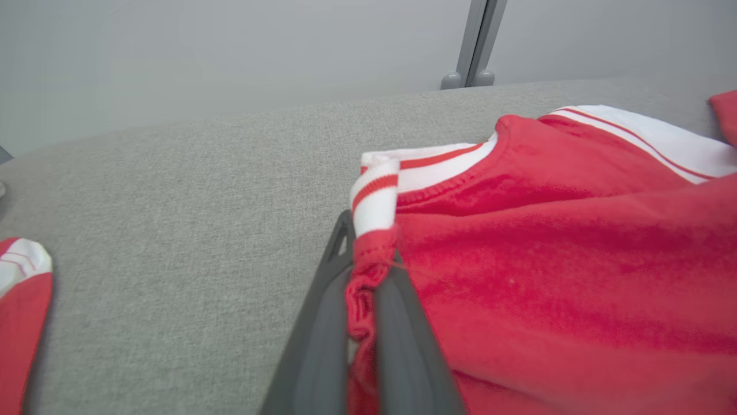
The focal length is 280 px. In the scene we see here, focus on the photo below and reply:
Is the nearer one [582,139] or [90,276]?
[90,276]

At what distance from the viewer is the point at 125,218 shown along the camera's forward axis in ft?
0.584

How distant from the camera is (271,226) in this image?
0.166 meters

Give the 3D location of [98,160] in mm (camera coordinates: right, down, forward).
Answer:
(-231, -35, 232)

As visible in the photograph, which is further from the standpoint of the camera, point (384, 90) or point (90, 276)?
point (384, 90)

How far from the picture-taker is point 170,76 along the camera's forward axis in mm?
484

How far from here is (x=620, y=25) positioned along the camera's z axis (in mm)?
508

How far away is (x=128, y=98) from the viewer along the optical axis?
502mm

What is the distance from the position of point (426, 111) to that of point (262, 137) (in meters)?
0.146

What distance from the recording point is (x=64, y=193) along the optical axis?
20.1 centimetres

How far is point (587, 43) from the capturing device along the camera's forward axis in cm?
53.0

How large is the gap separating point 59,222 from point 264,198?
142mm

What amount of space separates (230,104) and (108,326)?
1.632ft

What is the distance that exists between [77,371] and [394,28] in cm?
54.2

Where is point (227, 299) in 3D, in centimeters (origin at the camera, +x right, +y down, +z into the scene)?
(-6.9, 4.8, 13.8)

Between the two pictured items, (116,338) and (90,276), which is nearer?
(116,338)

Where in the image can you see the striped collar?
(375, 195)

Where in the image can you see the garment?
[547, 277]

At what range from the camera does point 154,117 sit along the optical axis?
0.534 metres
